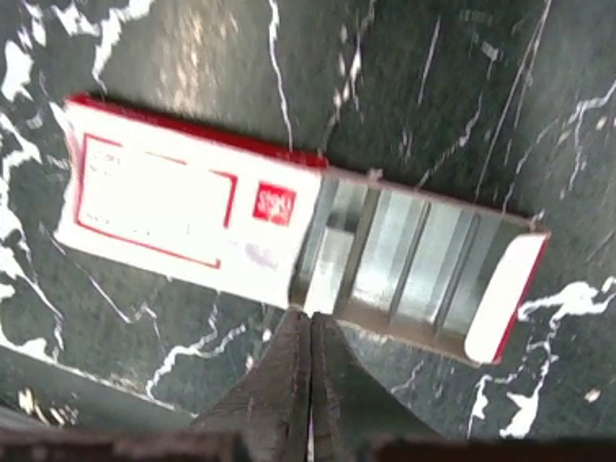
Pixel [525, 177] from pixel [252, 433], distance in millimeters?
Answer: ~107 millimeters
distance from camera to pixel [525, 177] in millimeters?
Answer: ~159 millimeters
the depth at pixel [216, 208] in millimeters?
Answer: ~164 millimeters
